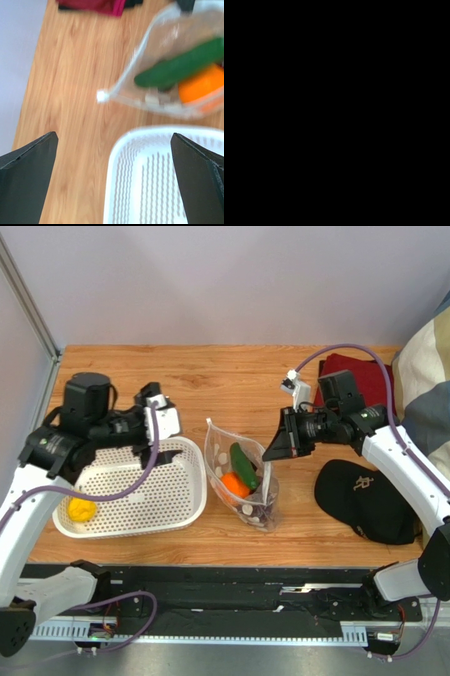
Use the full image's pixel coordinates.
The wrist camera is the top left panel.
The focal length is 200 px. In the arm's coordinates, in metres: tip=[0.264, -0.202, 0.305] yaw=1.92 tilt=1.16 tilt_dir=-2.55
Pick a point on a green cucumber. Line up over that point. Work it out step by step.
Green cucumber: at (185, 62)
Going straight down, the gripper lands at: (187, 153)
Gap right in the image ≈ 0.031 m
Gap up in the image ≈ 0.121 m
Image right, in the arm's axes = (cos(yaw), sin(yaw)) = (cos(1.92), sin(1.92)) = (-0.342, 0.940)
Image up, in the arm's axes = (-sin(yaw), cos(yaw)) = (-0.940, -0.342)
Move = gap right × image right + gap up × image up = 0.031 × (-0.342, 0.940) + 0.121 × (-0.940, -0.342) = (-0.124, -0.012) m
Goal = tip + move = (0.264, -0.202) + (-0.124, -0.012) = (0.140, -0.214) m
Distance to move = √((-0.124)² + (-0.012)²) = 0.125 m
Lined up before moving (within 0.02 m)? 0.125 ≥ 0.02, so no
